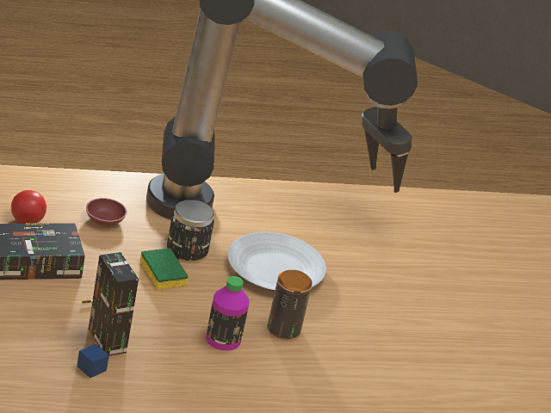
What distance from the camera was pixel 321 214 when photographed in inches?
146.70

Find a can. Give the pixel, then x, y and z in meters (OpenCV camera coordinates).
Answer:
[289,304], at (0.027, 0.183, 3.294)

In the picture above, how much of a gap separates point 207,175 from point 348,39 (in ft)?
1.354

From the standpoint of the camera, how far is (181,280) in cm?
341.4

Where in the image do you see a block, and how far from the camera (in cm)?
(92,360), 312.9 cm

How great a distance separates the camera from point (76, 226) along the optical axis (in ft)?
11.268

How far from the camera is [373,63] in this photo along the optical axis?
340.3 cm

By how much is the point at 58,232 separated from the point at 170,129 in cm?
34.5

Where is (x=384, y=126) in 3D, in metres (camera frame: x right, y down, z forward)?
(0.218, -0.160, 3.532)

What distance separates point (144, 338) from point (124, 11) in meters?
3.169

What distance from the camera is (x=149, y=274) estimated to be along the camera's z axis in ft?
11.253

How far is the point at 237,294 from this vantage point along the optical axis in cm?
323.5

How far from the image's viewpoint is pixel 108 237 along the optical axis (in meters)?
3.517

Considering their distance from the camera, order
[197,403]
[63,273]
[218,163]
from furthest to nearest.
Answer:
[218,163], [63,273], [197,403]

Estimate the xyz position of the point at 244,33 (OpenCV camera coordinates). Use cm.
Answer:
(-11.3, -62.1, 630.8)

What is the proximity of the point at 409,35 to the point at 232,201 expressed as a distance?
9.128 feet

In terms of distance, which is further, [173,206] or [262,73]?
[262,73]

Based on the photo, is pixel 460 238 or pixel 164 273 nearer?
pixel 164 273

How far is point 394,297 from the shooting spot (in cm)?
352.3
